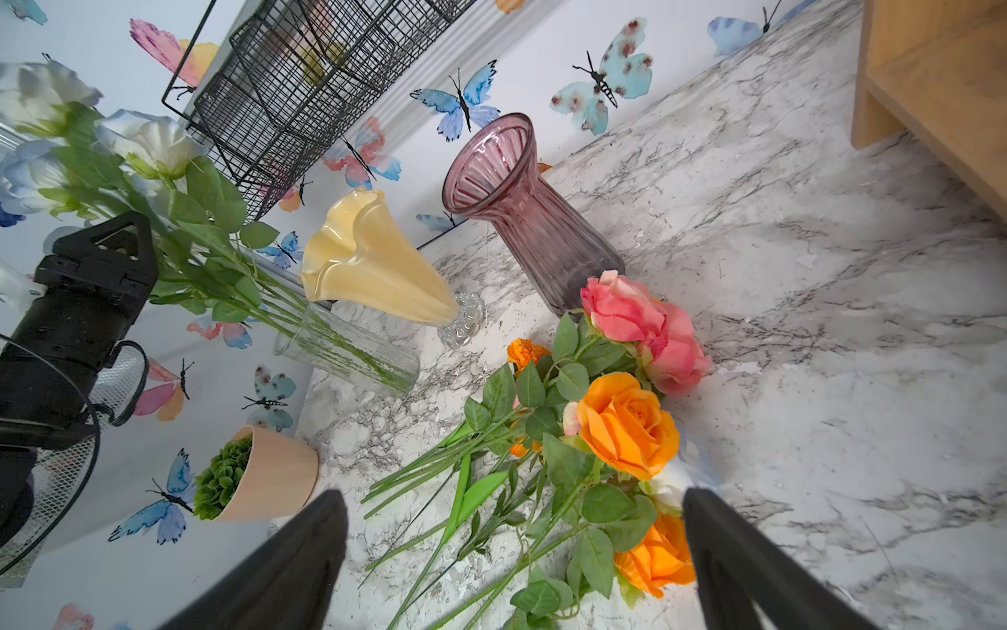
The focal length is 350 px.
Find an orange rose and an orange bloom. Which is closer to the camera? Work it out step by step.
Orange rose: pixel (631, 434), depth ≈ 24.9 cm
Orange bloom: pixel (519, 346), depth ≈ 41.2 cm
Depths: 24.9 < 41.2
Answer: orange rose
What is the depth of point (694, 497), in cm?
10.7
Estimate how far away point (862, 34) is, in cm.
26.4
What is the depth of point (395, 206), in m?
0.706
